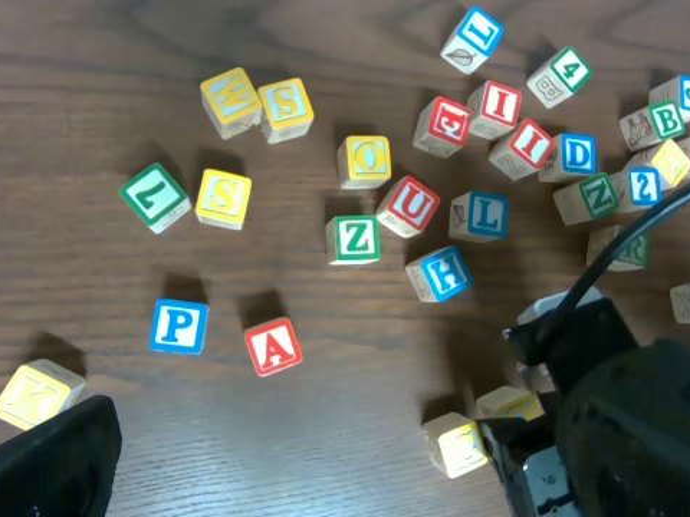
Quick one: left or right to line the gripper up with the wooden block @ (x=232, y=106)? Left.
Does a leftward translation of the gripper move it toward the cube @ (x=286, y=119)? Yes.
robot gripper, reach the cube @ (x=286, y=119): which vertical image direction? Up.
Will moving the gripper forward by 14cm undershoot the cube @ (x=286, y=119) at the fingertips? Yes.
